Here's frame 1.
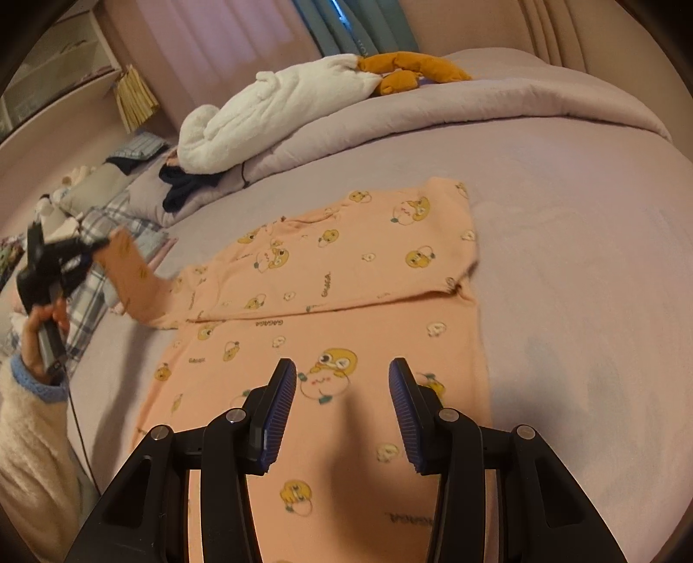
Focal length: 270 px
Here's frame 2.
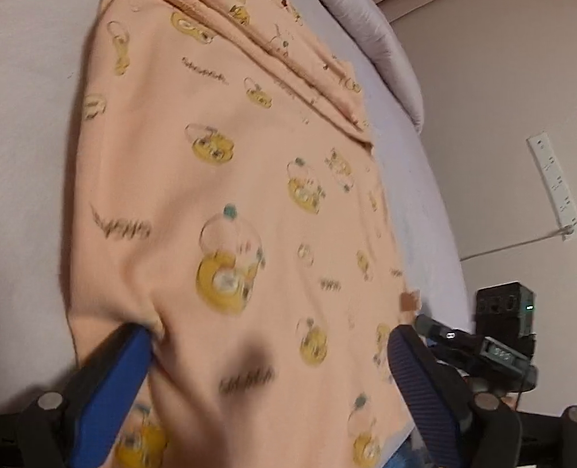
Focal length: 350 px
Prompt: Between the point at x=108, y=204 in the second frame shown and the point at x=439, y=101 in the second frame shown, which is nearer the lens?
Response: The point at x=108, y=204 in the second frame shown.

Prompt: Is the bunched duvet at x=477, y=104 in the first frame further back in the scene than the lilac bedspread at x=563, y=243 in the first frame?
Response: Yes.

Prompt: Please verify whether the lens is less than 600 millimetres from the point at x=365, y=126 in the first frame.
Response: Yes.

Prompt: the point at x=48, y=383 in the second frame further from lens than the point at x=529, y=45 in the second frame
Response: No.

